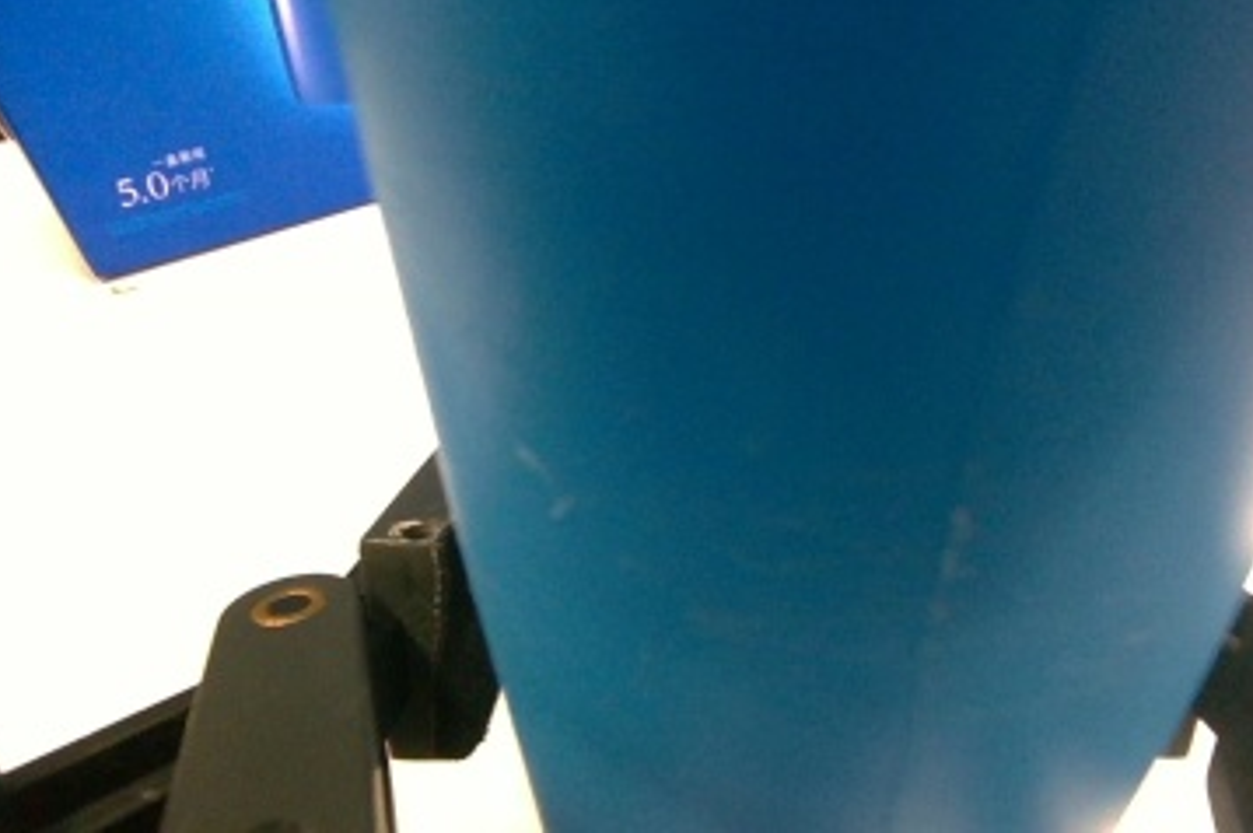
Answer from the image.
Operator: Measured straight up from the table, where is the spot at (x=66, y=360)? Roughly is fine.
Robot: Its height is 0 mm.
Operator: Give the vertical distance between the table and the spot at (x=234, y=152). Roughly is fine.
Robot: Its height is 36 mm.
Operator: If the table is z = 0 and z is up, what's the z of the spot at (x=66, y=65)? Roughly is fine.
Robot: Its height is 75 mm.
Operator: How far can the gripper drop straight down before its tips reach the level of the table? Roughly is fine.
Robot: The drop is 66 mm.
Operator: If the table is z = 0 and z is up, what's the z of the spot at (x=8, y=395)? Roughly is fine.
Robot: Its height is 0 mm.
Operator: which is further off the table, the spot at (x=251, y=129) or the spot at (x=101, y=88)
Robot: It's the spot at (x=101, y=88).
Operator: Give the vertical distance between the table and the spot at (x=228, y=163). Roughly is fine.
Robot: Its height is 32 mm.
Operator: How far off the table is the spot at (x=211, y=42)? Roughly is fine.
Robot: It's 75 mm up.
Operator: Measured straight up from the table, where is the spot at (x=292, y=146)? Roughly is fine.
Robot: Its height is 33 mm.
